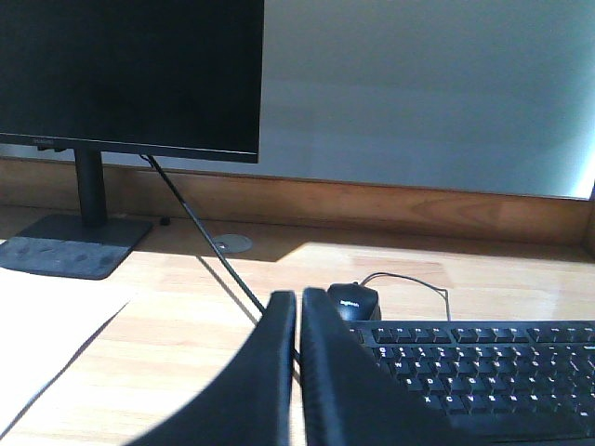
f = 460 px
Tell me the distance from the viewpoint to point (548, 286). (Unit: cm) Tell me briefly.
64.0 cm, roughly.
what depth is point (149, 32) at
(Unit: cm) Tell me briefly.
Approximately 53.1 cm.
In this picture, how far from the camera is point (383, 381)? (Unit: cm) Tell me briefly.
Estimated at 7.9 cm.
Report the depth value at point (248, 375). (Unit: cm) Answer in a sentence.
Point (248, 375) sits about 7.8 cm away.
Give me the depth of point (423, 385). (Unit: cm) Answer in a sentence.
The camera is 40.3 cm from point (423, 385).
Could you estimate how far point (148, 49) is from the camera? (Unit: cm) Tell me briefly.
Estimated at 53.6 cm.
